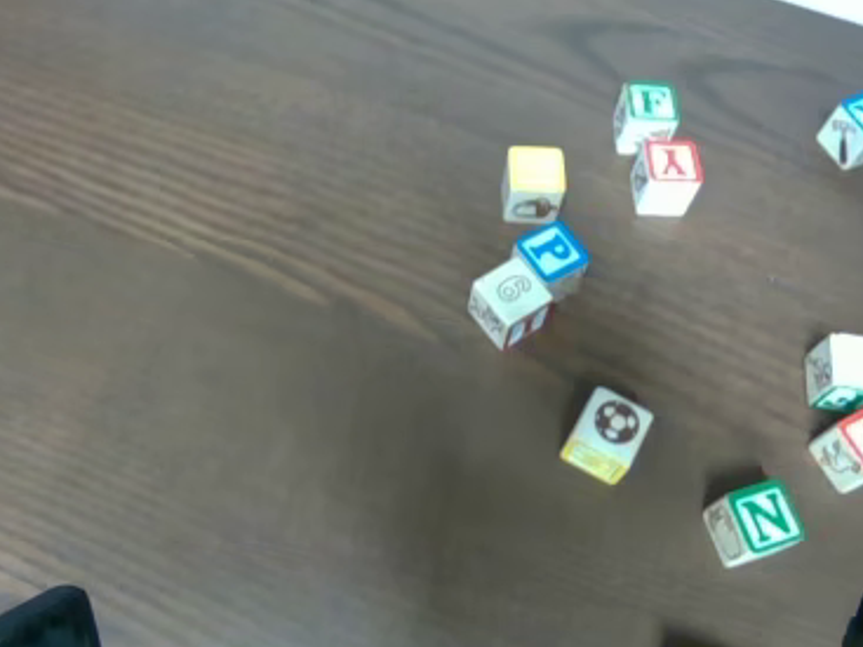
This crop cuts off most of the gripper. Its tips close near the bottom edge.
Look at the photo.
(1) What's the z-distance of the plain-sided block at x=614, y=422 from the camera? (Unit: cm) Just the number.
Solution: 35.7
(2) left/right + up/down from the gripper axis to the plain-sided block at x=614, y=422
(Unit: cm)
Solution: 6.9 to the right, then 11.0 down
